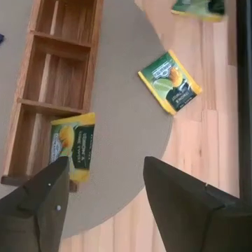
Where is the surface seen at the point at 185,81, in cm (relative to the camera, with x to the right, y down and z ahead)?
(8.3, -6.4, 34.3)

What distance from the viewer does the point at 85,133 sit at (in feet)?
0.71

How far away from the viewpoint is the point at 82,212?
26.9 cm

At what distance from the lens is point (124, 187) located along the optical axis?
29.3cm

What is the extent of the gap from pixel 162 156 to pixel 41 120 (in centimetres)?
16.7

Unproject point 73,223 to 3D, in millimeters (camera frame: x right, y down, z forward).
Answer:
(-63, 116, 263)

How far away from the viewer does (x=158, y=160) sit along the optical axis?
104 millimetres

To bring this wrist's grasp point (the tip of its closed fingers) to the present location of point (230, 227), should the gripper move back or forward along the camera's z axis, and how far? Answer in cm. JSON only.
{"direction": "back", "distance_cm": 5.2}

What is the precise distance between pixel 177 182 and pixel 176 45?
312 millimetres

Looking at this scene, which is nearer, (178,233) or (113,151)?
(178,233)

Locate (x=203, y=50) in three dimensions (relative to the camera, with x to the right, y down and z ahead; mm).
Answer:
(117, -115, 371)

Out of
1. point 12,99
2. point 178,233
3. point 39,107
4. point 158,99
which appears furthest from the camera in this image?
point 158,99

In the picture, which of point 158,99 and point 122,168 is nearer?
point 122,168

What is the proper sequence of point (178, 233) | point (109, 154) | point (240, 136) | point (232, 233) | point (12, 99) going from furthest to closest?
point (240, 136) > point (109, 154) > point (12, 99) > point (178, 233) > point (232, 233)

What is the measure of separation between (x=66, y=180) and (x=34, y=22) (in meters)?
0.21

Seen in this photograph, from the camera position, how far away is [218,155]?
35.1cm

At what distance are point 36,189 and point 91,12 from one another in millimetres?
272

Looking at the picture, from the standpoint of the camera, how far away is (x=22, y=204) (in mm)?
57

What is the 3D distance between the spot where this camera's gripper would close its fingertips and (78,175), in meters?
0.11

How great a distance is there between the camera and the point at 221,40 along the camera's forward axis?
1.265 feet

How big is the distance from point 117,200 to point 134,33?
23.2 centimetres

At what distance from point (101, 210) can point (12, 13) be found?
10.77 inches

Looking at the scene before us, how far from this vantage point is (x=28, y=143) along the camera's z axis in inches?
9.85

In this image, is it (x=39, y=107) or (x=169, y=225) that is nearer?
(x=169, y=225)

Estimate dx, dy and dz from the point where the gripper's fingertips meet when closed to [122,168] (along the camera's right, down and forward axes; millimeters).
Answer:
(3, 36, 186)

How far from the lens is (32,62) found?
0.24 meters

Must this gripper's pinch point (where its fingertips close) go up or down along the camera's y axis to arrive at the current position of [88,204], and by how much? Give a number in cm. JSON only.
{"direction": "down", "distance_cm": 7.7}
